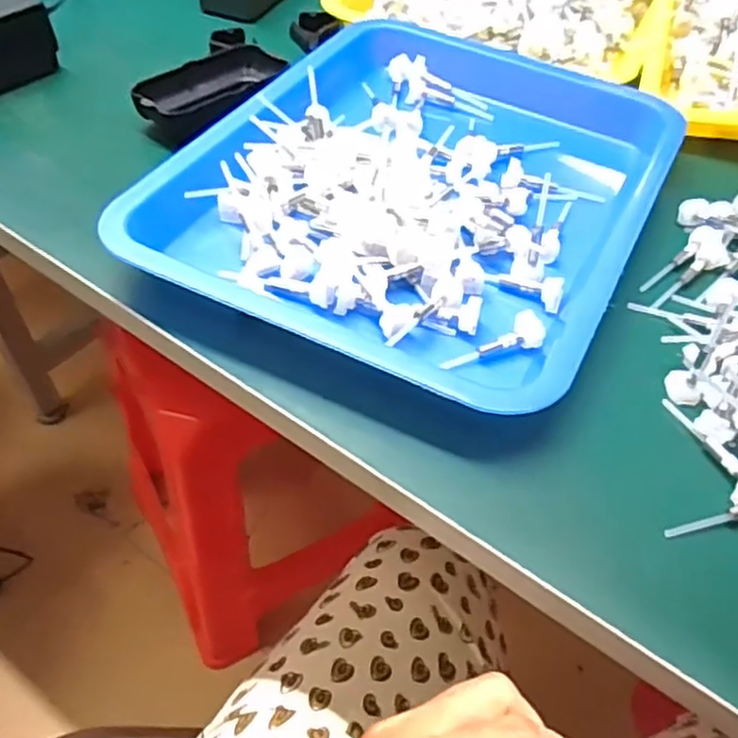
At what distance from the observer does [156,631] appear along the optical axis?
3.550ft

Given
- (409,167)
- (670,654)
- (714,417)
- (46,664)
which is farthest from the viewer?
(46,664)

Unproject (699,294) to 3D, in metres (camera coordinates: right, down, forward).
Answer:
(0.193, -0.043, 0.403)

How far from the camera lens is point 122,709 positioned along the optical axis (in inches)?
40.47

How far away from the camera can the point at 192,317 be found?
0.379 meters

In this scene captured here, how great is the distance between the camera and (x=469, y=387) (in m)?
0.318

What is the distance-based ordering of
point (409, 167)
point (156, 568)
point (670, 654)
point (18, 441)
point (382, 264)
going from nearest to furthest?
point (670, 654) → point (382, 264) → point (409, 167) → point (156, 568) → point (18, 441)

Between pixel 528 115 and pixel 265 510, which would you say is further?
pixel 265 510

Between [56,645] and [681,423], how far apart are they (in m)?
0.994

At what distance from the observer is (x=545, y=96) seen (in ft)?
1.753

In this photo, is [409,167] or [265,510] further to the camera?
[265,510]

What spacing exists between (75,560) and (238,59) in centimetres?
83.0

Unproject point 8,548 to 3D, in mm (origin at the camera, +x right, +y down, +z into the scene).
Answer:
(-546, 274, 1072)

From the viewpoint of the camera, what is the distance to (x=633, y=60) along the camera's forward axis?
0.547 m

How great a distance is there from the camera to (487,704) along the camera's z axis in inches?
9.92

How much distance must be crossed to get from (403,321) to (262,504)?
2.565 feet

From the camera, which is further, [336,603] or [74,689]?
[74,689]

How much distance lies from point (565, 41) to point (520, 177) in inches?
7.46

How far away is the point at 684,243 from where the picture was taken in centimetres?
43.5

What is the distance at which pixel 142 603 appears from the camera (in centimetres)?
109.1

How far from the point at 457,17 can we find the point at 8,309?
32.67 inches

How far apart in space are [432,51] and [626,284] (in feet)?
0.838

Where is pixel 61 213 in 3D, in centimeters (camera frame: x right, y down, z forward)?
(-19.4, -9.7, 45.6)
